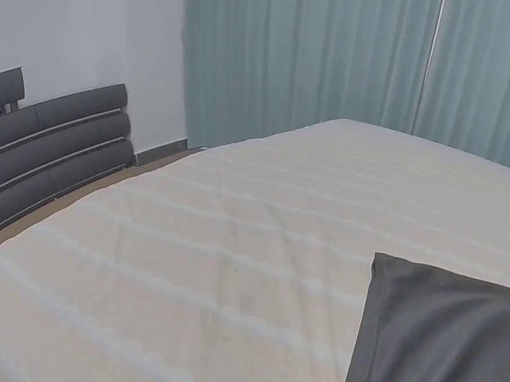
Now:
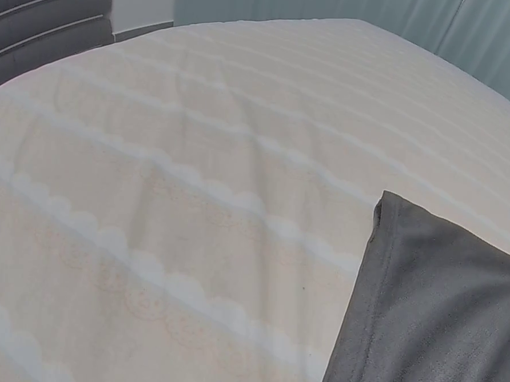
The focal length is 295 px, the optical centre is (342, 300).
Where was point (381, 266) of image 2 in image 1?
[379, 299]
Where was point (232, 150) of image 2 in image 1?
[270, 241]
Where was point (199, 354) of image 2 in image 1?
[271, 357]
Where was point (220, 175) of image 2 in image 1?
[266, 257]
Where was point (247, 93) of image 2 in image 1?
[270, 201]
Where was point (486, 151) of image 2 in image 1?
[459, 208]
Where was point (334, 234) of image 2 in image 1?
[346, 285]
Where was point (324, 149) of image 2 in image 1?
[331, 232]
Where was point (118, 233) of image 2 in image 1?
[207, 296]
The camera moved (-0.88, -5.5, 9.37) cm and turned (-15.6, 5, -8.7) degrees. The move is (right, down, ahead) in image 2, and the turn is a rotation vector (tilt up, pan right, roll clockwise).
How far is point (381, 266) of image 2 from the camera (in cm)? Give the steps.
Match in image 1: (379, 299)
Lens distortion: small
With the camera's turn undone = (379, 299) rotated by (15.6, -5, 8.7) degrees = (360, 221)
Parallax in y = 221 - 266 = -45 px
Pixels from centre = 221 - 300 = -79 px
Depth = (focal length * move down - pixels from centre * move ahead) / parallax = (295 * (-5.5) - (-79) * 9.37) / (-45) = (-1622.5 - (-740.23)) / (-45) = -882.27 / (-45) = 19.6 cm
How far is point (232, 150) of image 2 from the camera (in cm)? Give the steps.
Match in image 1: (270, 241)
Lens distortion: too large to triangulate
Estimated depth ≈ 21.8 cm
